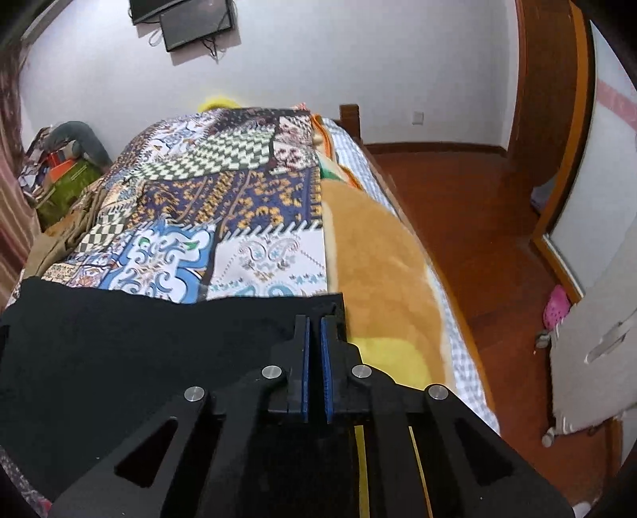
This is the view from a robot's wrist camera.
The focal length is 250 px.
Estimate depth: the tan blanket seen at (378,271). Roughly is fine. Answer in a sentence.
The tan blanket seen at (378,271) appears at a camera distance of 19 centimeters.

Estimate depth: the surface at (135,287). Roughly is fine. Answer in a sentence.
The surface at (135,287) appears at a camera distance of 19 centimeters.

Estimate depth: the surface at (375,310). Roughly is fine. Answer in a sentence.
The surface at (375,310) appears at a camera distance of 17 centimeters.

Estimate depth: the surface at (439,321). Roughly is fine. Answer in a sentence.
The surface at (439,321) appears at a camera distance of 18 centimeters.

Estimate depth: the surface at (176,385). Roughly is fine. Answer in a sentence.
The surface at (176,385) appears at a camera distance of 12 centimeters.

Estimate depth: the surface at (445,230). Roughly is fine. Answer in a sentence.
The surface at (445,230) appears at a camera distance of 97 centimeters.

